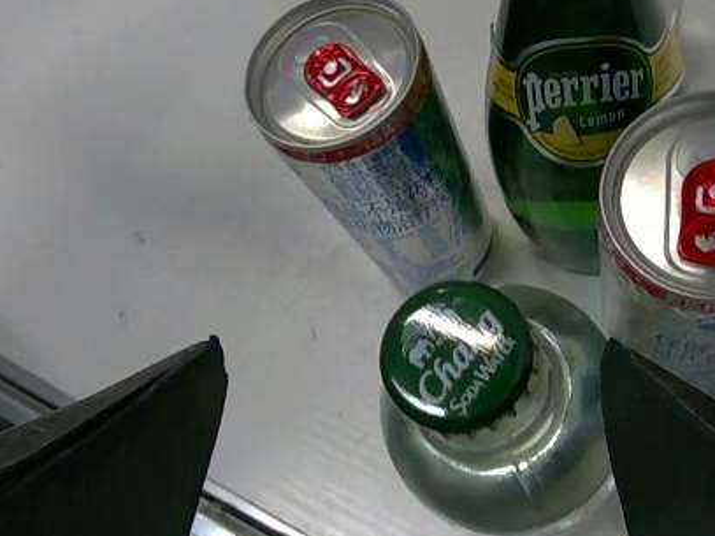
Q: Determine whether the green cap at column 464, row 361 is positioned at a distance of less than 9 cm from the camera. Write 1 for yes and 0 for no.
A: 0
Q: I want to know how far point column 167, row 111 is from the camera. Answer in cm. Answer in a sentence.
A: The camera sees point column 167, row 111 at a depth of 39.0 cm.
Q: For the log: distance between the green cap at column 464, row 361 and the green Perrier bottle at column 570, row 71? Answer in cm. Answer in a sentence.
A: From the green cap at column 464, row 361 to the green Perrier bottle at column 570, row 71 it is 9.4 cm.
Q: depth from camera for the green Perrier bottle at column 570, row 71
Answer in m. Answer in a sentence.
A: The z-distance from the camera to the green Perrier bottle at column 570, row 71 is 0.171 m.
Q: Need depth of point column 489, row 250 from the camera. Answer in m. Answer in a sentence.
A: The estimated depth of point column 489, row 250 from the camera is 0.285 m.
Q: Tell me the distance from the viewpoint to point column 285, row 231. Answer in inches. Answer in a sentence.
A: The camera is separated from point column 285, row 231 by 13.3 in.
